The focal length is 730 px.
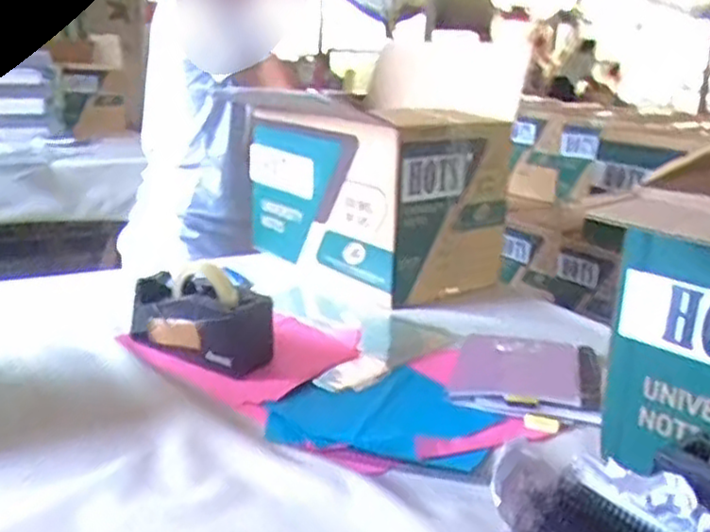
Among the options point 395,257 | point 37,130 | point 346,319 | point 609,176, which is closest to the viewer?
point 395,257

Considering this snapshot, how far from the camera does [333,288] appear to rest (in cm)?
123.6

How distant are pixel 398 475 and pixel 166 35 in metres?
0.975

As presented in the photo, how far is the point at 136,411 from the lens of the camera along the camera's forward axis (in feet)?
2.634

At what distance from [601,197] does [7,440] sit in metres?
1.452

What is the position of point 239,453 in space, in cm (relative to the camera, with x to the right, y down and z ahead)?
(-11.4, 18.5, 72.6)

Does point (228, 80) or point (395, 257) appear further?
point (228, 80)

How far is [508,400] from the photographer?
0.835 metres

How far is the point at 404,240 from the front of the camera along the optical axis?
1.103 metres

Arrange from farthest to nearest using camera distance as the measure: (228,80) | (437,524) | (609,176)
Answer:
(609,176) → (228,80) → (437,524)

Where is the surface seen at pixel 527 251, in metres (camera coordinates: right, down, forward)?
(0.461, -0.039, 1.964)

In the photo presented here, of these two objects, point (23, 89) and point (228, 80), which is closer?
point (228, 80)

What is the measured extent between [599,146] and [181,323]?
4.442 ft

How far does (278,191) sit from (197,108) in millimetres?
208

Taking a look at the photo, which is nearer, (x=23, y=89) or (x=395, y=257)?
(x=395, y=257)

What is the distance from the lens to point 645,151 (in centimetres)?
170.7

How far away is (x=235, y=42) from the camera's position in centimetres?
134.3

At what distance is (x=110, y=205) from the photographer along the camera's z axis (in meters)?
2.273

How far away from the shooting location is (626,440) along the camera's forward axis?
72.3 cm

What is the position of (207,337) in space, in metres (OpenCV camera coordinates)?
(-0.181, 0.087, 0.899)

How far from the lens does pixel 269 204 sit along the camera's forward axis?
1360mm

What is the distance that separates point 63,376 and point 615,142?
143.9 cm

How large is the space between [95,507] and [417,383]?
395 millimetres
